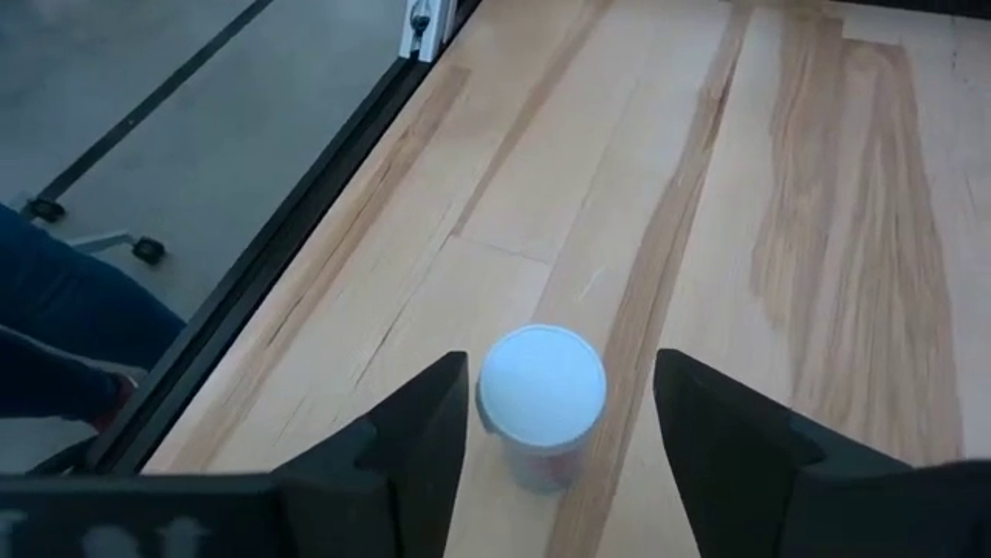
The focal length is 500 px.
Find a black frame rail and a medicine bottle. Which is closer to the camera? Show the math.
Black frame rail: pixel (270, 261), depth: about 20.0 cm
Medicine bottle: pixel (539, 392), depth: about 10.3 cm
Depths: 10.3 < 20.0
Closer: medicine bottle
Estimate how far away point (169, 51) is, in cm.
153.1
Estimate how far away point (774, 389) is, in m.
0.161
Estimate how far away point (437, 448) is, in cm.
7.8
